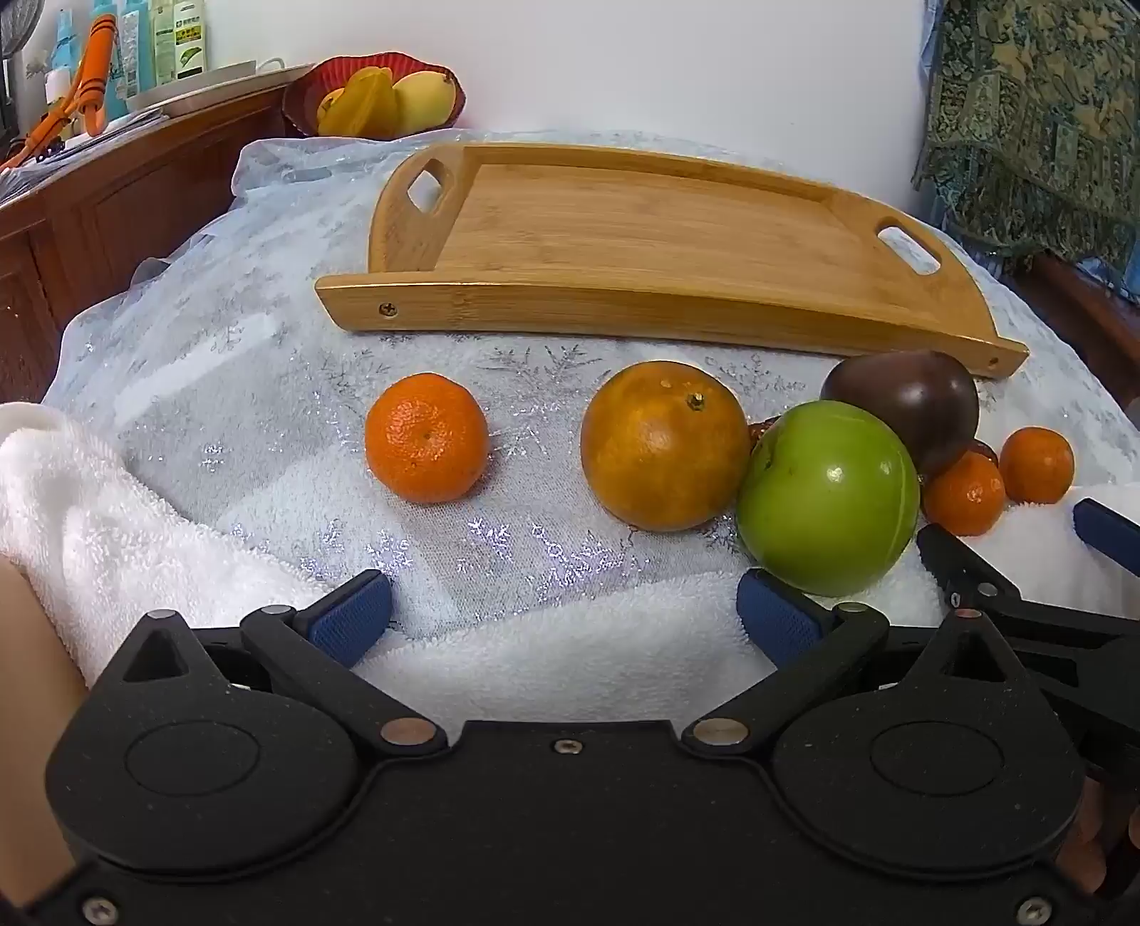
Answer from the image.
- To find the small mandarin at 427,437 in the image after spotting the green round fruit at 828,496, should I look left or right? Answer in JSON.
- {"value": "left"}
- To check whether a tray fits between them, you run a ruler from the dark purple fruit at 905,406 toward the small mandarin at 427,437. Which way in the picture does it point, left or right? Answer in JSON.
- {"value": "left"}
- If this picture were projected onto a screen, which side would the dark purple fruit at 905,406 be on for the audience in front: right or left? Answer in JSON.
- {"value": "right"}
